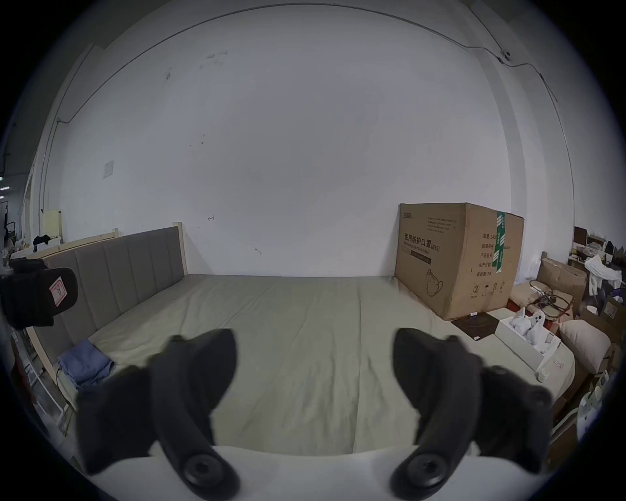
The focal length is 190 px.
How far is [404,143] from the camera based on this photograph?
3.362 ft

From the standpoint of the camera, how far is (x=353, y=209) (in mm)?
1133

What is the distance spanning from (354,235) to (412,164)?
65.4 centimetres

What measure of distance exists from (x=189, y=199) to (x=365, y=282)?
1313mm

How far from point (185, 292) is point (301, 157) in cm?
105.4

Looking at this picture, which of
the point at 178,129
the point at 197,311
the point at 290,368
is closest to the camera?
the point at 290,368

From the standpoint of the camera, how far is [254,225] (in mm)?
1139

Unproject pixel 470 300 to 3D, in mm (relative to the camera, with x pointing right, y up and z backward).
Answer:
(708, -224, -612)

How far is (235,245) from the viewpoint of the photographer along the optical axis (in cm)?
116.2

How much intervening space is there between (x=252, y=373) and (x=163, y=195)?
1.38 m

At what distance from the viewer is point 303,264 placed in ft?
3.94

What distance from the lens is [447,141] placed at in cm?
99.8

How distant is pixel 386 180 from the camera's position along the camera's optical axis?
1.09 m

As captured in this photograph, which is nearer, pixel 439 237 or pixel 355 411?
pixel 355 411

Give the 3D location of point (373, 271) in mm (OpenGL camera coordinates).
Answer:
(419, -142, -1226)

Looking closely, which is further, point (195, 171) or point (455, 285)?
point (195, 171)

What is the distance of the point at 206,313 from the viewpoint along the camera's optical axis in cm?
68.4

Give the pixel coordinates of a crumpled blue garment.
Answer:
[85,364]
